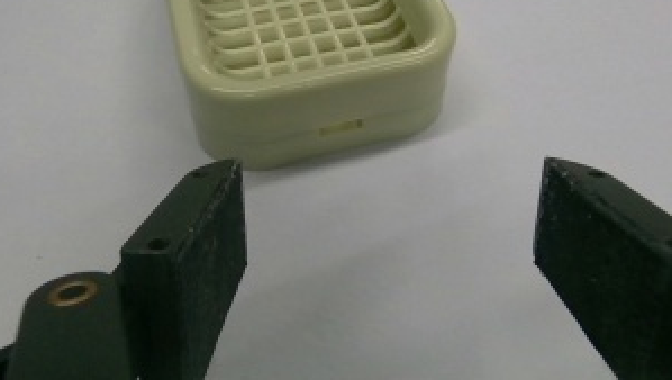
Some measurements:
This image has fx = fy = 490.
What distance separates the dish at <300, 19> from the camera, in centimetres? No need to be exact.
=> ~17 centimetres
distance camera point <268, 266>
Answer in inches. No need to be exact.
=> ~6 inches
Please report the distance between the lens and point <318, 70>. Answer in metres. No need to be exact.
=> ~0.14 metres
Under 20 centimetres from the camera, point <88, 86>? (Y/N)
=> Y
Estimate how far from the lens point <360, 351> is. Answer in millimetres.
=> ~130 millimetres
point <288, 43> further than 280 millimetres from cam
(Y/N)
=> N
